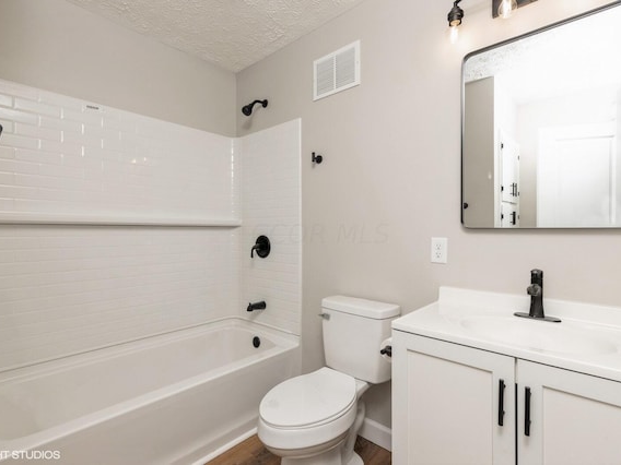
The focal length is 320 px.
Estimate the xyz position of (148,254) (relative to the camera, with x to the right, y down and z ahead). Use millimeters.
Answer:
(-1089, 151, 2172)

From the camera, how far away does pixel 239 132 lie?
2.66 m

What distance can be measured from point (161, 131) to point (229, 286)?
1252 millimetres

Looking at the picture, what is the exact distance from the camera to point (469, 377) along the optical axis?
3.32 ft

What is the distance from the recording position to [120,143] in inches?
80.7

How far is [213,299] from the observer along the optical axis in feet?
8.20

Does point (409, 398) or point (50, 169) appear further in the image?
point (50, 169)

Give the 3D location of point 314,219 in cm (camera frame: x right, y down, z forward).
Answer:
(3, -8, 210)

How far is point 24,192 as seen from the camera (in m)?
1.72

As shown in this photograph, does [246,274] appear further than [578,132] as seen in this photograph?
Yes

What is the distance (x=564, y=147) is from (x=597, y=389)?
2.88 ft

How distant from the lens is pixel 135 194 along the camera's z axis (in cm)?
212

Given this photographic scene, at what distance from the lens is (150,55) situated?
2.20 m

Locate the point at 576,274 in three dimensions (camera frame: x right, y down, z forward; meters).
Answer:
(1.02, 0.16, 1.19)

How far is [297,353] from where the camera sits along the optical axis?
7.05 ft

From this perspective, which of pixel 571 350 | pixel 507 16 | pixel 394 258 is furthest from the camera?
pixel 394 258

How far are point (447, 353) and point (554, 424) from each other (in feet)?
1.04

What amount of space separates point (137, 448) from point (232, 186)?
5.90 ft

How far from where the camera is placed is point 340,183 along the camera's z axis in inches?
76.6

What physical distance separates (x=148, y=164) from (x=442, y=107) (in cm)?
185

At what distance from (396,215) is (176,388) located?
141 centimetres

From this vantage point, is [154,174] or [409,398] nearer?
[409,398]

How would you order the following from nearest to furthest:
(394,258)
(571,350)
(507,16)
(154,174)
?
(571,350) → (507,16) → (394,258) → (154,174)
